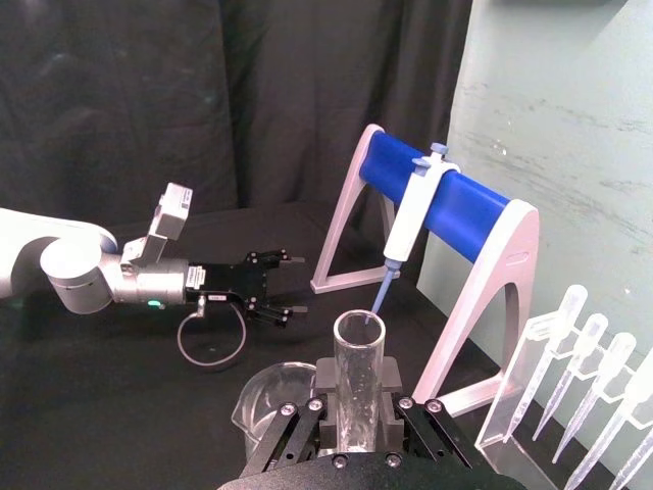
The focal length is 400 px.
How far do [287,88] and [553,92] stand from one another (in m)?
0.50

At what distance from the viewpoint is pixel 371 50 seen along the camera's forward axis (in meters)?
0.82

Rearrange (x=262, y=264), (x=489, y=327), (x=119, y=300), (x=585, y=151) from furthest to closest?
(x=489, y=327) → (x=585, y=151) → (x=262, y=264) → (x=119, y=300)

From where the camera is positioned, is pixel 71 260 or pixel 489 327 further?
pixel 489 327

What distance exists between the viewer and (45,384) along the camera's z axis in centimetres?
48.0

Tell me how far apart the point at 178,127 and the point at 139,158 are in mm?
99

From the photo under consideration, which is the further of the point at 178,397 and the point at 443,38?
the point at 443,38

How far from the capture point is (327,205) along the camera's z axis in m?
0.97

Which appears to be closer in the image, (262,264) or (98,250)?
(98,250)

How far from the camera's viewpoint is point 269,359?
54.0 cm

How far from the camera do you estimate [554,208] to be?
0.74 meters

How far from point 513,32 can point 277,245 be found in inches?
23.94

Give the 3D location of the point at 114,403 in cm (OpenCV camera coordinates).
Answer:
(-24.6, 18.4, 46.5)

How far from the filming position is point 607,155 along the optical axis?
642 millimetres

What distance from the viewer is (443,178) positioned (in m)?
0.44

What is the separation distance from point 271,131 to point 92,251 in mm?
509

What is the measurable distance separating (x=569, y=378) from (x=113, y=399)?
0.48m

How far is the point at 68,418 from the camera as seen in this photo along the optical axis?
44.5 cm

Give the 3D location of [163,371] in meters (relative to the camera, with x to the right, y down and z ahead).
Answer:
(-0.207, 0.160, 0.510)

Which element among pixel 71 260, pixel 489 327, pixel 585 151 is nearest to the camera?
pixel 71 260

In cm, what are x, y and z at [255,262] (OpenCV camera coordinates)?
(-9.1, 2.2, 52.2)

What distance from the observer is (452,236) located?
16.59 inches

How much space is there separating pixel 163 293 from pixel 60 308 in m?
0.25
